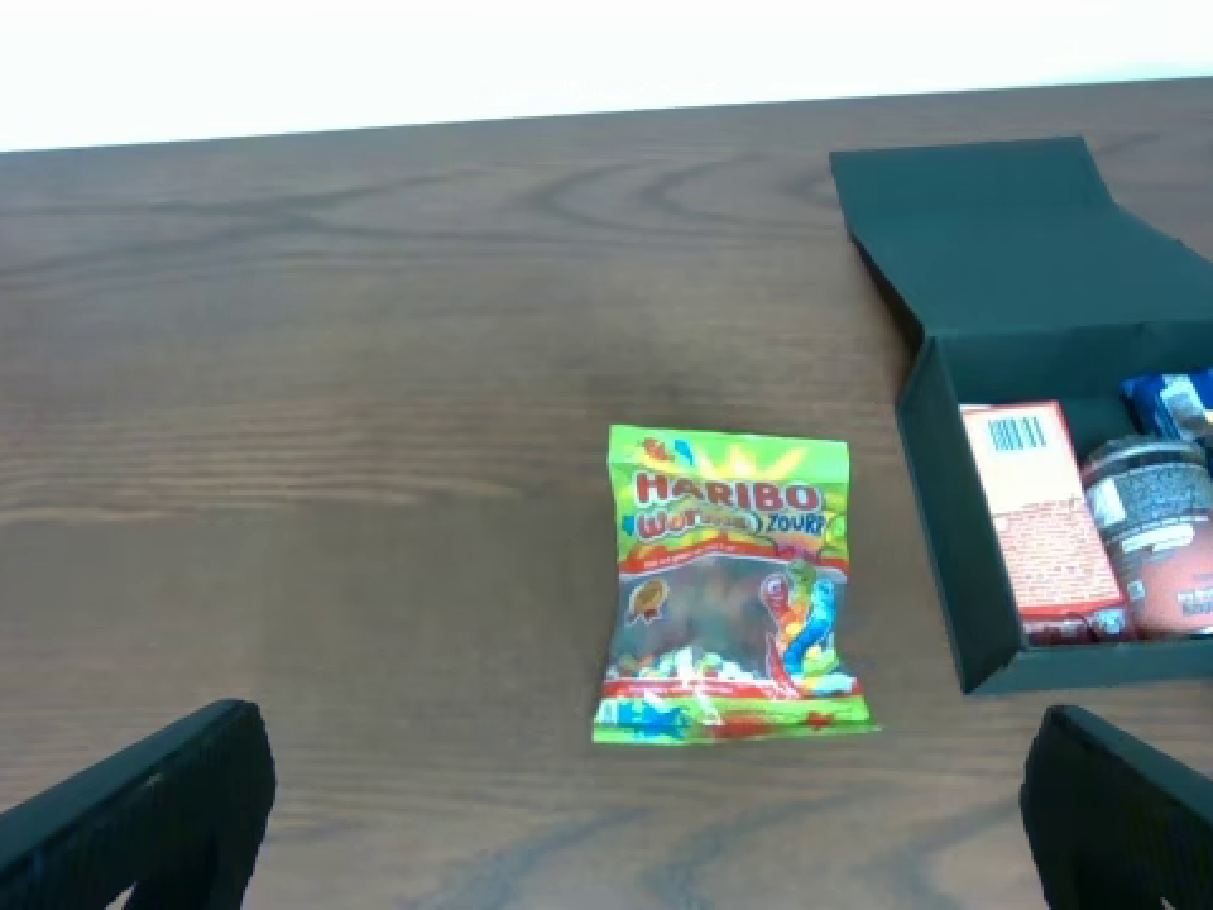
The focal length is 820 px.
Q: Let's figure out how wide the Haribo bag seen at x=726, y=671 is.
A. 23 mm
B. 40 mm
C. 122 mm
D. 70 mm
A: C
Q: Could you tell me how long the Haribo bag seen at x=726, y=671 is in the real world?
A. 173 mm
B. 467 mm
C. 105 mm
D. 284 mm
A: A
